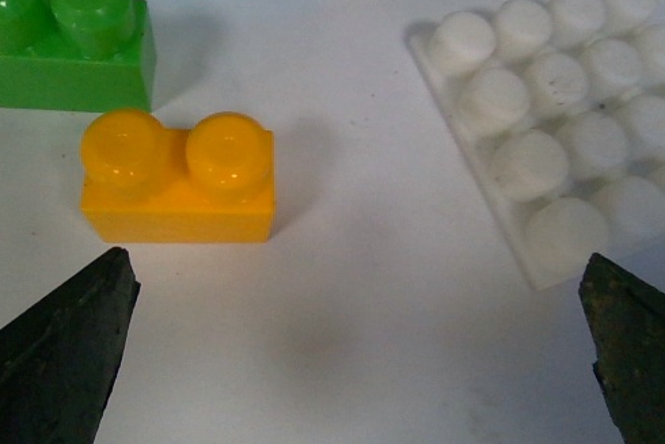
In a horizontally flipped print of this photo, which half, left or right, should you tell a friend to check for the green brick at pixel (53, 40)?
Right.
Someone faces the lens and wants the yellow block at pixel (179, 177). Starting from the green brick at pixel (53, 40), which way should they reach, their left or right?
Left.
